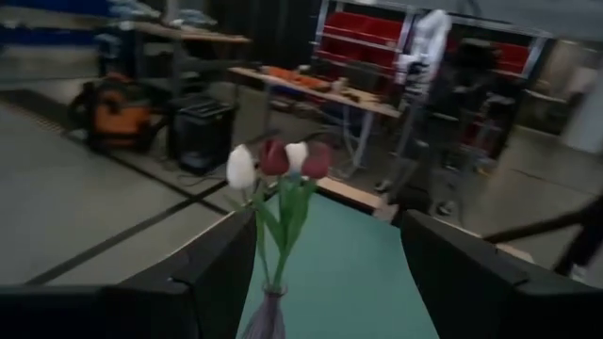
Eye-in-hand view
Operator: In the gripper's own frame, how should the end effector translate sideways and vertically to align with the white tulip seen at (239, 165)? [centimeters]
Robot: left: 8.1 cm, down: 5.2 cm
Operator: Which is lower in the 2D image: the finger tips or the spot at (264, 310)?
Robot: the spot at (264, 310)
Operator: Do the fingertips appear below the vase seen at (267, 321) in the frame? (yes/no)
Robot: no
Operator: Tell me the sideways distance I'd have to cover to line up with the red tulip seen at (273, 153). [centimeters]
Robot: left: 4.6 cm
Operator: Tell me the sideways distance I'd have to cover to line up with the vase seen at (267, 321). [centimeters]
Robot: left: 6.1 cm
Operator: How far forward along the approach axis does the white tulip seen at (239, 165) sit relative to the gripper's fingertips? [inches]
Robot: 8.7 in
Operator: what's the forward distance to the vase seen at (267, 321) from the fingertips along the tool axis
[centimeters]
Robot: 22.8 cm
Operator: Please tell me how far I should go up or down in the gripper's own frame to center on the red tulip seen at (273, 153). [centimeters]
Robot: down: 4.7 cm
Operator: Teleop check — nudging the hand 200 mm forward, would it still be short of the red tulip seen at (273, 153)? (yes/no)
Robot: yes
